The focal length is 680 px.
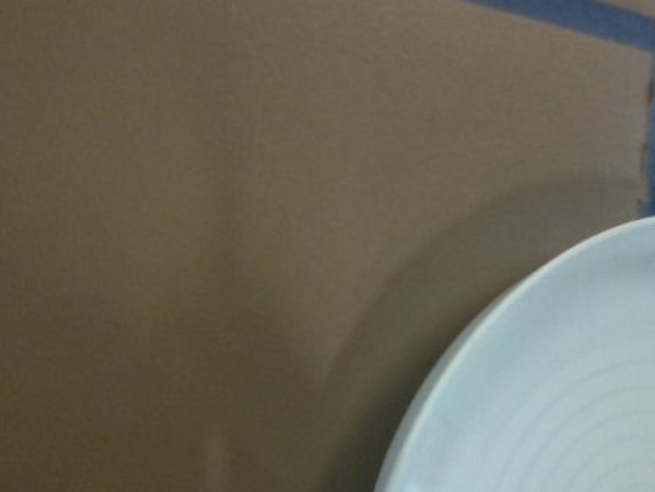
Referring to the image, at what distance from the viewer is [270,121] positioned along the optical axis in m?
0.154

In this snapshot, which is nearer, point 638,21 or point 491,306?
point 491,306

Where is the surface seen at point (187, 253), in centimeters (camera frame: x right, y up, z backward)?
(-3.0, -0.2, -14.8)

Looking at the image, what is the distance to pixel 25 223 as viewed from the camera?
13.7 centimetres

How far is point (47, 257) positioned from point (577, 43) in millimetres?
144

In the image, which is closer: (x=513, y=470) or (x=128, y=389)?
(x=128, y=389)

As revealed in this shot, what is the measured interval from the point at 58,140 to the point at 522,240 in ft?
0.374

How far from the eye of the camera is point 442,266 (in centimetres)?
17.0

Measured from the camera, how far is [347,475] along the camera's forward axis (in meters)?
0.162

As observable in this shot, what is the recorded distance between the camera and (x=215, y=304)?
15.0 cm

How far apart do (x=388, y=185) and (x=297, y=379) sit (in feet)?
0.166

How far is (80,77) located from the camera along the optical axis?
0.140 metres

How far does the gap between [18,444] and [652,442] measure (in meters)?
0.166

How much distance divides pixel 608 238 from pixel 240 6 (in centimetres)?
10.3

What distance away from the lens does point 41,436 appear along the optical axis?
13.8 cm

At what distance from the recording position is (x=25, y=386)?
5.41 inches

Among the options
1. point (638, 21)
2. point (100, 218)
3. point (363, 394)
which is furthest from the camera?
point (638, 21)

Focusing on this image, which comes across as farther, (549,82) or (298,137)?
(549,82)

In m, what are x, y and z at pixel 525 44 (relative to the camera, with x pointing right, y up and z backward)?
(0.052, 0.053, -0.178)

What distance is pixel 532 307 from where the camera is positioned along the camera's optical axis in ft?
0.560

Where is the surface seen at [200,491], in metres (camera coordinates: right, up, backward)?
(-0.028, -0.054, -0.150)

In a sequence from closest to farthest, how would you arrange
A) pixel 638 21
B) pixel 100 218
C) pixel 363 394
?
pixel 100 218
pixel 363 394
pixel 638 21

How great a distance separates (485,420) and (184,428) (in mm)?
75
